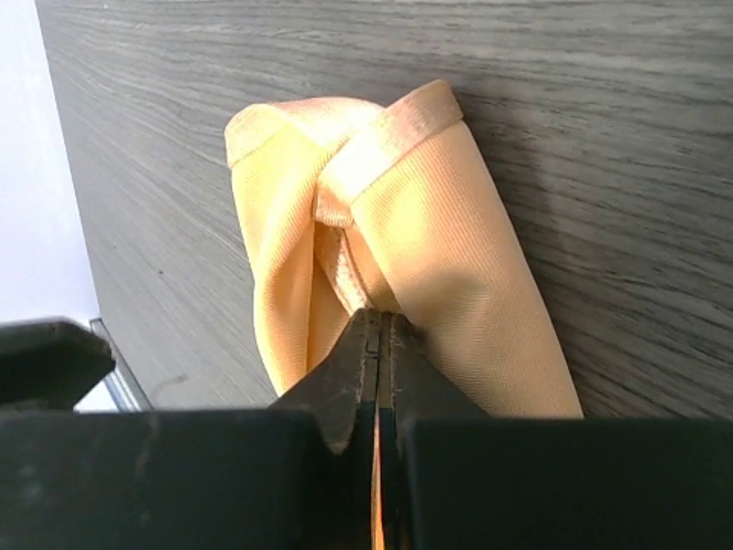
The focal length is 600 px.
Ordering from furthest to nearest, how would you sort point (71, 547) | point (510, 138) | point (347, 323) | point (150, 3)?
1. point (150, 3)
2. point (347, 323)
3. point (510, 138)
4. point (71, 547)

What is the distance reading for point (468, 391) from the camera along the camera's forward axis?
10.9 cm

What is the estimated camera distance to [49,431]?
3.6cm

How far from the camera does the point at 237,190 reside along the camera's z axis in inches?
5.75

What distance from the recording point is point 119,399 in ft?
2.13

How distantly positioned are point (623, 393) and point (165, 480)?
3.62 inches

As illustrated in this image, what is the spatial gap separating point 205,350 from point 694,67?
11.55 inches

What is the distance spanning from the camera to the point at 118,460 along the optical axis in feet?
0.11

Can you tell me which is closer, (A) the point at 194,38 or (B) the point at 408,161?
(B) the point at 408,161

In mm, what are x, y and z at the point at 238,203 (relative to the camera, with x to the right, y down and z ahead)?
(-31, -17, 148)

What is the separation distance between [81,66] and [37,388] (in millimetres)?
357

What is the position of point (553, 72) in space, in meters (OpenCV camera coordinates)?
(0.032, -0.035, 0.100)

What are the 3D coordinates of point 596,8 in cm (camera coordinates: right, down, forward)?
(3.6, -4.2, 9.0)

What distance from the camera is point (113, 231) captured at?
46.6cm

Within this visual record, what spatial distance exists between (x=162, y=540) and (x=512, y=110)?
0.319 feet

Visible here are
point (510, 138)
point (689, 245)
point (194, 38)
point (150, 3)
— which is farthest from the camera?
point (150, 3)

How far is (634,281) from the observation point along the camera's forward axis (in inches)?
3.84

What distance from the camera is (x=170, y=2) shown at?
0.798ft

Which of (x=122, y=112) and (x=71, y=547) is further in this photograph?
(x=122, y=112)

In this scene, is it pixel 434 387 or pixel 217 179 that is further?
pixel 217 179

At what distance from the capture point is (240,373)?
0.29 metres

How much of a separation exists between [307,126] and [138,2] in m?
0.21

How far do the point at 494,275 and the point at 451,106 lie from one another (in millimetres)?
32
